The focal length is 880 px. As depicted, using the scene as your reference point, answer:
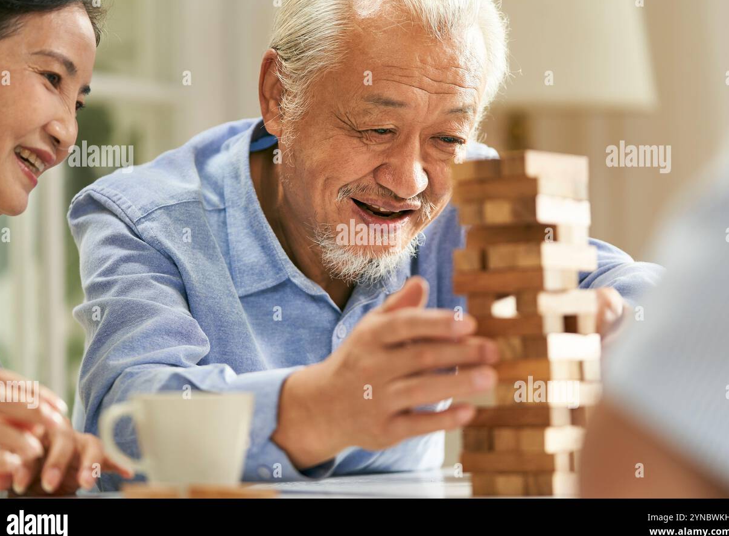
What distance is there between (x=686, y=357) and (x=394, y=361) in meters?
0.32

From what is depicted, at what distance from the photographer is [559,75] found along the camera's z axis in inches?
70.4

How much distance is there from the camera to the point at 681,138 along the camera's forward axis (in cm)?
230

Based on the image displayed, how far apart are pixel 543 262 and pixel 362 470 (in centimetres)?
44

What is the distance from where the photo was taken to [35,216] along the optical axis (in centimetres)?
205

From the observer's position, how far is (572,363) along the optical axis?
63 centimetres

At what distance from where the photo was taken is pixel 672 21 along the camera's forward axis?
7.56ft

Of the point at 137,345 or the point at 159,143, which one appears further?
the point at 159,143

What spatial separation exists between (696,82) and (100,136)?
1527 mm

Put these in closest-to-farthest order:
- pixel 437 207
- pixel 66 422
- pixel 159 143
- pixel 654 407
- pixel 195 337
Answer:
pixel 654 407 → pixel 66 422 → pixel 195 337 → pixel 437 207 → pixel 159 143

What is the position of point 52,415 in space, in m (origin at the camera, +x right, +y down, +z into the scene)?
(-0.26, 0.12, 0.72)

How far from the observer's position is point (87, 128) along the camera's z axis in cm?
210

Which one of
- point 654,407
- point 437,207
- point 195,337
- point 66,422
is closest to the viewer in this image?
point 654,407

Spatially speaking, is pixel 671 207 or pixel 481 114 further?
pixel 671 207

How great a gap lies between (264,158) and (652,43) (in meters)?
1.44

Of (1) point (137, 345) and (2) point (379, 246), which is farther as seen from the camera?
(2) point (379, 246)

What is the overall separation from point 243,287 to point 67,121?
11.2 inches

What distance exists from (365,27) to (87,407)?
54 centimetres

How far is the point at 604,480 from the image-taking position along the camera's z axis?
332 mm

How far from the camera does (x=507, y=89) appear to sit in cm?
174

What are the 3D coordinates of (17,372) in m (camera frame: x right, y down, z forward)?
(-0.78, 0.23, 1.98)

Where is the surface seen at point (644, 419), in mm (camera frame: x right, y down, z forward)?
(95, 51, 296)
